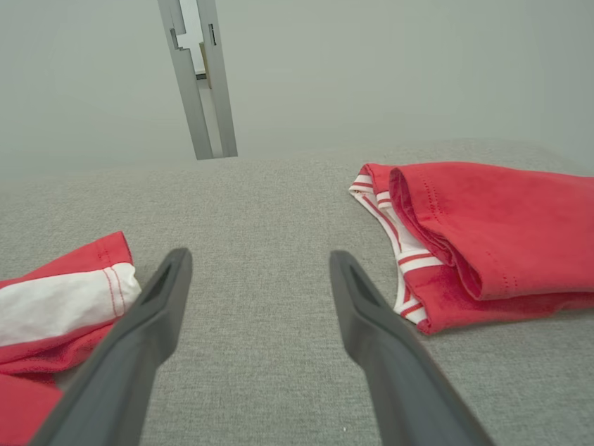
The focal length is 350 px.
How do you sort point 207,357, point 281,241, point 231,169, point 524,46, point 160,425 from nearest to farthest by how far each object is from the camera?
point 160,425, point 207,357, point 281,241, point 231,169, point 524,46

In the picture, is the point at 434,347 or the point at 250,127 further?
the point at 250,127

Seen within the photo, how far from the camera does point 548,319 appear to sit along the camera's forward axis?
21.9 centimetres

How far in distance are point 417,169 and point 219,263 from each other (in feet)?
0.537

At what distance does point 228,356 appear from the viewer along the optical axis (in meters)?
0.197

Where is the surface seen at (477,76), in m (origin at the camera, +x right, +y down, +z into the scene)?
(0.344, -0.282, 0.718)

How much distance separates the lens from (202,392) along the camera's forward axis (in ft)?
0.590

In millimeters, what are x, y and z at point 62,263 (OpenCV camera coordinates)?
(-153, 26, 206)

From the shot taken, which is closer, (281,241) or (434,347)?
(434,347)

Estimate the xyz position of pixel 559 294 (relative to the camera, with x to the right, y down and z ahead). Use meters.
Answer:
(0.149, 0.041, 0.216)

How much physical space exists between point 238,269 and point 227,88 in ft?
1.757

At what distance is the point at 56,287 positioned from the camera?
178mm

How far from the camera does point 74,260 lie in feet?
0.682

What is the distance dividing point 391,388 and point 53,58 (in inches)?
32.58

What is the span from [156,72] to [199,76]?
0.086 metres

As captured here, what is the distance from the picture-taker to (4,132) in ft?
2.260

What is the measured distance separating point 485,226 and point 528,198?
42 millimetres

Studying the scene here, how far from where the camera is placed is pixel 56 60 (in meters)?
0.625

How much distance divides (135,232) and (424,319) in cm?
23.9

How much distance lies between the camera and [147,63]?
2.123 ft

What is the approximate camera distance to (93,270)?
0.198 meters

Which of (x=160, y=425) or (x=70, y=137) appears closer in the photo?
(x=160, y=425)

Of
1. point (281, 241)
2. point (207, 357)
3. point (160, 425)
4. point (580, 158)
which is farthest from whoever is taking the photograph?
point (580, 158)
